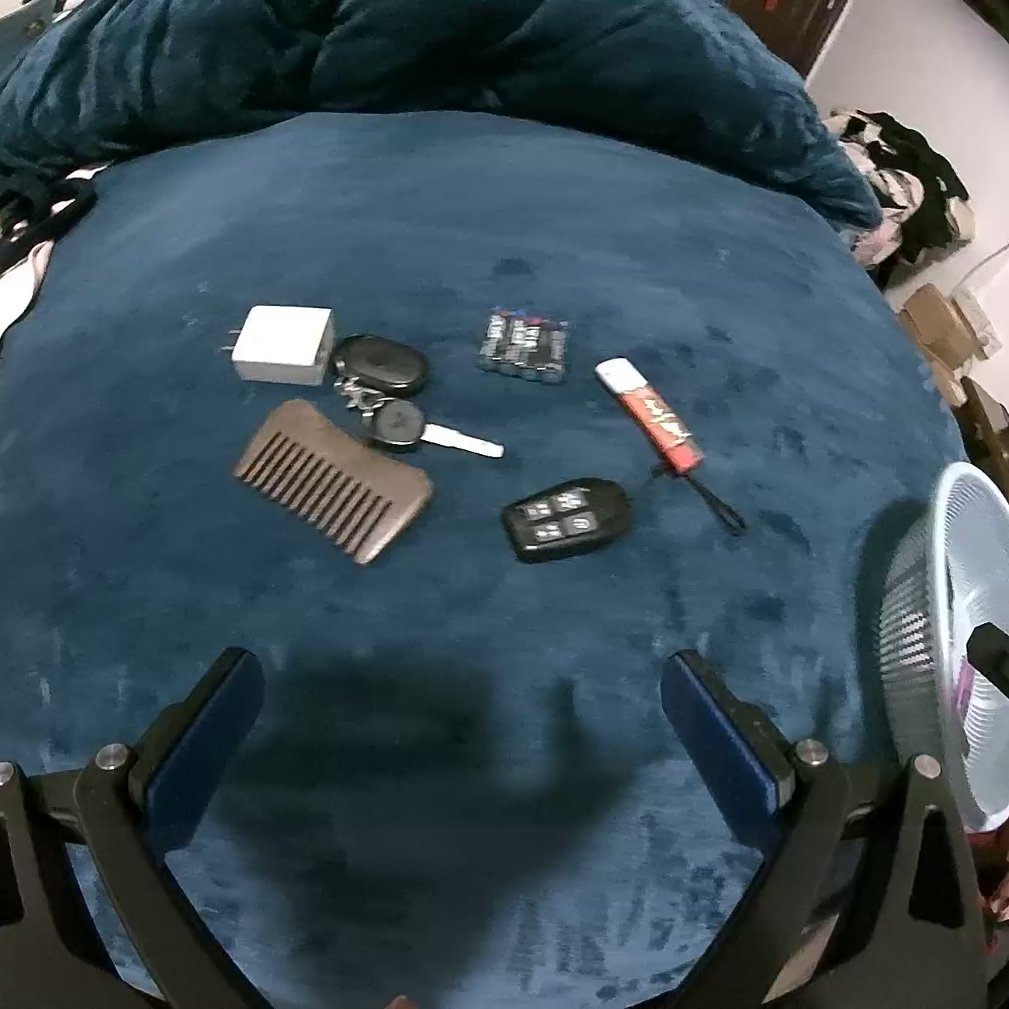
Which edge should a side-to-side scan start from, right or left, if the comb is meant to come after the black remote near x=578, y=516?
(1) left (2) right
(2)
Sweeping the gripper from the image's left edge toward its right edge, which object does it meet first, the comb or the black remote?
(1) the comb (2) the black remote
(1)
